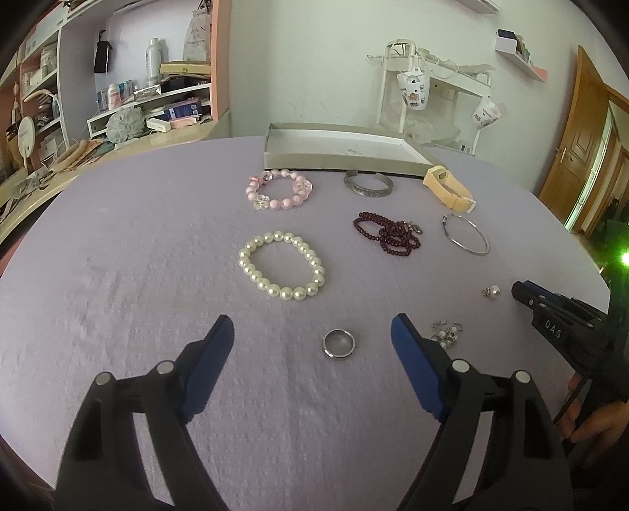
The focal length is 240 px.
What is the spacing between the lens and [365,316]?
0.551 feet

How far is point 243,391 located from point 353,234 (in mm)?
171

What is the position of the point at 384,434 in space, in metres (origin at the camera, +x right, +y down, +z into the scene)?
(0.041, 0.104, 0.108)

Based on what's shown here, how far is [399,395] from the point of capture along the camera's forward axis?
0.415ft

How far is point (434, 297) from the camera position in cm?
18.4

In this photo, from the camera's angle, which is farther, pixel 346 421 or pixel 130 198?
pixel 130 198

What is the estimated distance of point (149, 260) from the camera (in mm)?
187

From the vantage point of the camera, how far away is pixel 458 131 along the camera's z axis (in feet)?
2.022

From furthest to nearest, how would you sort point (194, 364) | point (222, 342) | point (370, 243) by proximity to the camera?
point (370, 243) > point (222, 342) > point (194, 364)

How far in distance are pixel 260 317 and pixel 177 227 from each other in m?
0.141

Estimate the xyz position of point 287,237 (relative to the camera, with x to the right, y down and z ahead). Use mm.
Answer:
(-23, -17, 214)

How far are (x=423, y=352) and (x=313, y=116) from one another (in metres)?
0.984

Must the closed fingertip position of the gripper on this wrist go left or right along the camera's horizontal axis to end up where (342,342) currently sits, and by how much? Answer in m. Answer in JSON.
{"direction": "right", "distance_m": 0.019}

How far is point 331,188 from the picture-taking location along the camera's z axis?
29.3 centimetres

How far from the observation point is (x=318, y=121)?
876 mm

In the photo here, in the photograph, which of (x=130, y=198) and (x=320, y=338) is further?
(x=130, y=198)

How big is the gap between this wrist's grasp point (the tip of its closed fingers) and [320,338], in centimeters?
3.0

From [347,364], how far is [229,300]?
95 millimetres

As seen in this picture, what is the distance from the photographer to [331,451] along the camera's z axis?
10.1cm

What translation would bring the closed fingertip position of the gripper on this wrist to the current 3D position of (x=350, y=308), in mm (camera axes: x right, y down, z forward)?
(27, 3, 42)

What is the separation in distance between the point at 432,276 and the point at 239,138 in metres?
0.426

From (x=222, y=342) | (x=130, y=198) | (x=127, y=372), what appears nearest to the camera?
(x=222, y=342)

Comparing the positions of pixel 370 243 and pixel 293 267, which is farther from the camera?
pixel 370 243

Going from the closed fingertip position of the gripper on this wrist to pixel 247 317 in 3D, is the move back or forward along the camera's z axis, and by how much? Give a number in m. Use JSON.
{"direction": "forward", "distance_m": 0.029}

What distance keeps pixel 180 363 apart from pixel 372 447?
11.2 centimetres

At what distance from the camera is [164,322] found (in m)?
0.147

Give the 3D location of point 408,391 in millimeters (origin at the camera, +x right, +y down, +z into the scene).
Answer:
(60, 86, 128)
